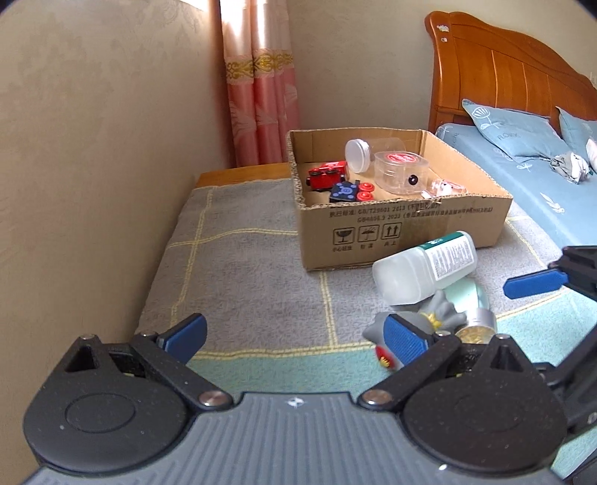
### Looking from the camera, how much further away is the pink curtain at (261, 93) than the red lid at (402, 158)?
about 266 millimetres

### What is the distance between the camera and the beige wall at (93, 149)?
about 196 millimetres

### How far is the beige wall at (93, 149) located from the red toy train at (327, 175)?
about 275 millimetres

### what's the real distance the grey rubber toy at (438, 312) to the open cardboard box at (403, 231)
about 97 millimetres

